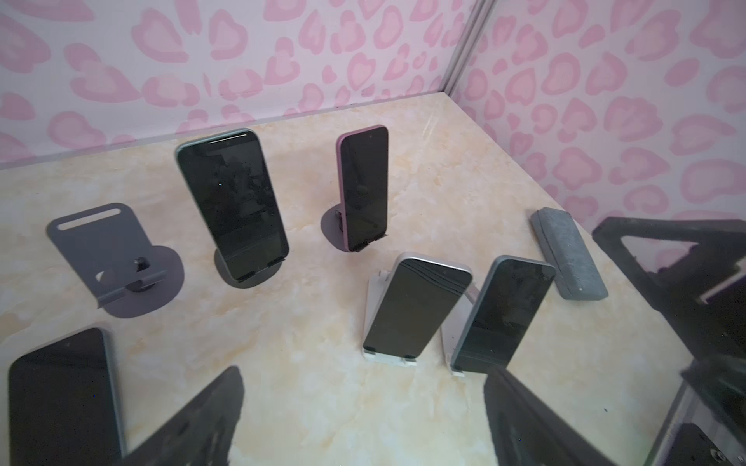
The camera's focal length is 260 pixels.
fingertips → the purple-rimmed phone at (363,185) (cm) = 24.8
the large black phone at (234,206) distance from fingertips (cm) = 22.1
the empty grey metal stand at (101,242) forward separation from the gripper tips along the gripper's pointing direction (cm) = 15.3
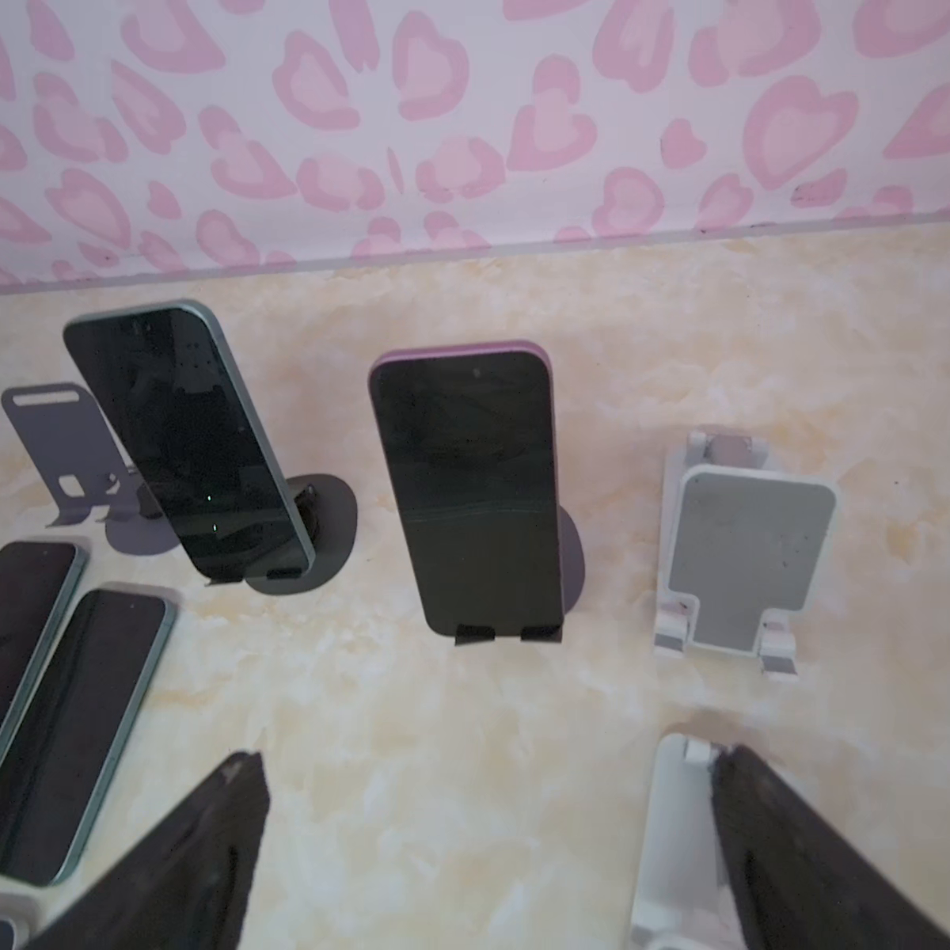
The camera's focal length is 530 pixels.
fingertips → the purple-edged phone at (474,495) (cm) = 13.9
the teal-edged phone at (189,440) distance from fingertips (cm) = 22.5
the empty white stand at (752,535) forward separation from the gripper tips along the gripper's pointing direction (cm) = 14.1
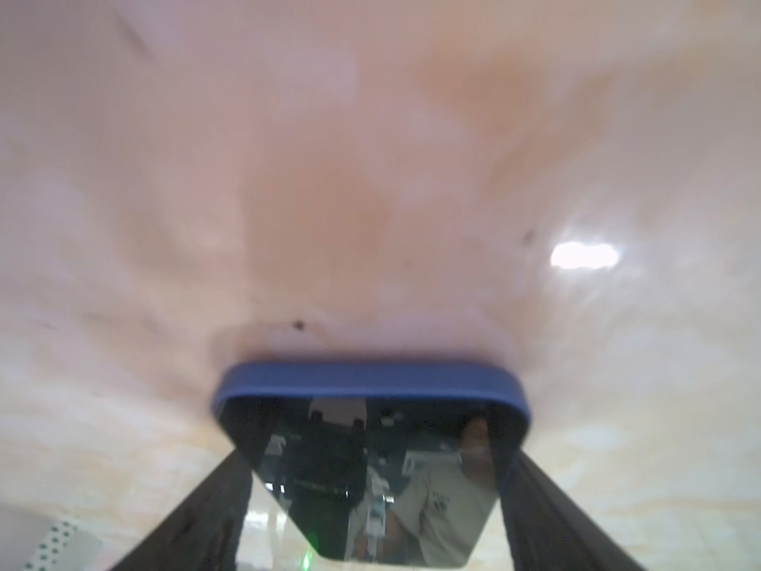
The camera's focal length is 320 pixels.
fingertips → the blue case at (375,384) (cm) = 4.1
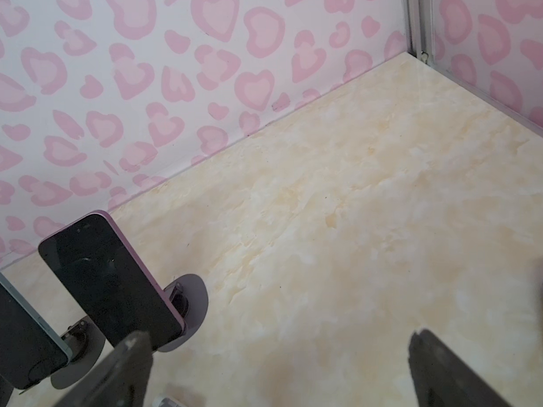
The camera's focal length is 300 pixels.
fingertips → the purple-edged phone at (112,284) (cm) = 24.9
